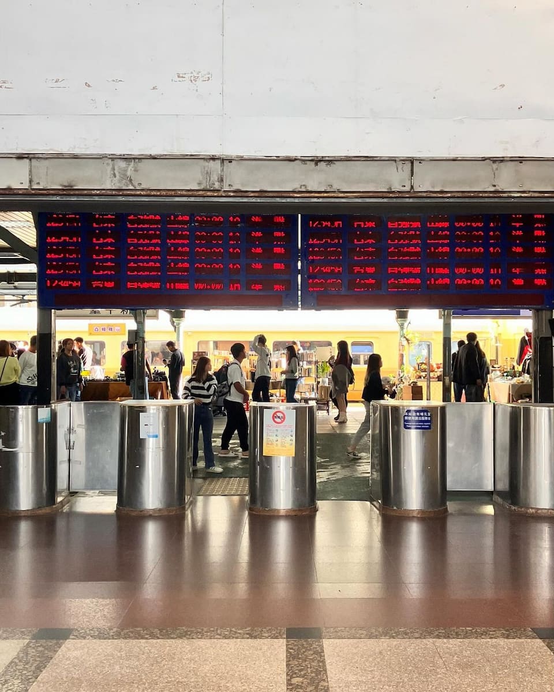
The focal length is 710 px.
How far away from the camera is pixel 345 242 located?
749cm

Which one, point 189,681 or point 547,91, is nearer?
point 189,681

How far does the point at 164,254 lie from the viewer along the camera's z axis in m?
7.39

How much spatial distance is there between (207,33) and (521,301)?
13.4 feet

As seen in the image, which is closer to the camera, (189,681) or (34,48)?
(189,681)

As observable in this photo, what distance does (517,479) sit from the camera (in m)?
7.11

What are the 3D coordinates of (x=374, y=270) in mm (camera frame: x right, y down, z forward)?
(1021, -791, 7461)

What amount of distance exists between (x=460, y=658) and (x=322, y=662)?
700 millimetres

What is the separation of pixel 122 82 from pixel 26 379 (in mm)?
6725

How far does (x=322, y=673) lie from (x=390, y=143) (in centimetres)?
433

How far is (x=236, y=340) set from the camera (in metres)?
21.3

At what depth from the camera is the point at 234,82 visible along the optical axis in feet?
19.8

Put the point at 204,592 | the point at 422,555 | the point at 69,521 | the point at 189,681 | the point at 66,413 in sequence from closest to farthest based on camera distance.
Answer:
the point at 189,681
the point at 204,592
the point at 422,555
the point at 69,521
the point at 66,413

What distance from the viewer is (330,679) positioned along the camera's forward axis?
337 cm

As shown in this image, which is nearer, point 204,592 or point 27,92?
point 204,592

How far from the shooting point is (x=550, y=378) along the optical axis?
8109mm

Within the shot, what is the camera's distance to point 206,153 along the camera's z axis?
605 cm

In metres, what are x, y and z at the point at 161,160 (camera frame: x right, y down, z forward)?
(-0.97, -1.57, 6.01)

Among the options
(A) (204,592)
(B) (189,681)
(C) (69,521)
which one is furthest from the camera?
(C) (69,521)

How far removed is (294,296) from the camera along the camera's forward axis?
292 inches

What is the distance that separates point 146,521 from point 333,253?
329cm

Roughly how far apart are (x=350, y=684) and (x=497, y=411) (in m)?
5.27

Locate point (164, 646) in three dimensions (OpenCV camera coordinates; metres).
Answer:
(-0.59, 1.58, 3.74)
